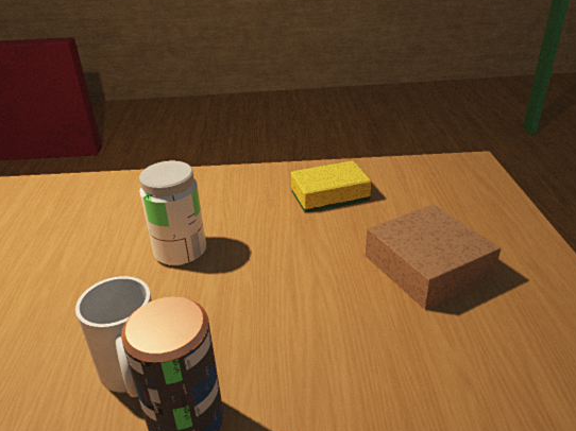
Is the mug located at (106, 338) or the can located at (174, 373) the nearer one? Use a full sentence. In the depth comparison of the mug located at (106, 338) and the can located at (174, 373), the closer one is the can.
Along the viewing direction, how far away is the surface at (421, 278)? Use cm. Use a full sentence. The surface at (421, 278) lies at roughly 55.0 cm from the camera.
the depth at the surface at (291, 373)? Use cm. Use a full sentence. The distance from the camera to the surface at (291, 373) is 49.9 cm.
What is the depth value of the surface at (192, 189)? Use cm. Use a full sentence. The scene depth at the surface at (192, 189) is 59.9 cm.
